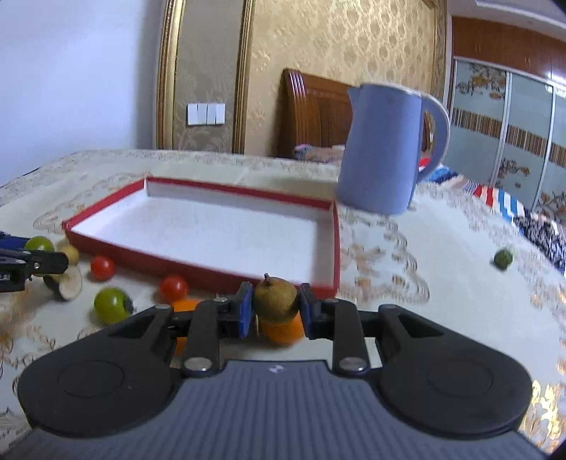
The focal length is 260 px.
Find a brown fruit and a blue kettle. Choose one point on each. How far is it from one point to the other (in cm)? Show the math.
Brown fruit: pixel (276, 299), depth ≈ 12.7 cm
Blue kettle: pixel (380, 174), depth ≈ 43.2 cm
Gap across the image ≈ 22.2 cm
Depth gap = 43.2 − 12.7 = 30.5 cm
Total distance = √(gap across the image² + depth gap²) = √(22.2² + 30.5²) = 37.7 cm
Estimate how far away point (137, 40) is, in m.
0.794
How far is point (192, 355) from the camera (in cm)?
6.0
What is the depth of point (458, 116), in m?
2.689
